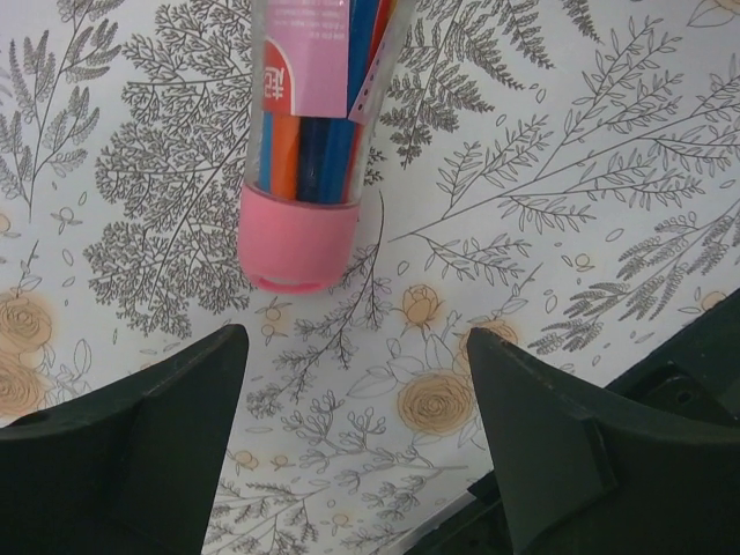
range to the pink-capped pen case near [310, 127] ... 5 in
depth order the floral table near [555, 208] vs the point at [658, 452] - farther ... the floral table near [555, 208]
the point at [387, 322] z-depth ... 8 in
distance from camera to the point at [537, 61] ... 7 in
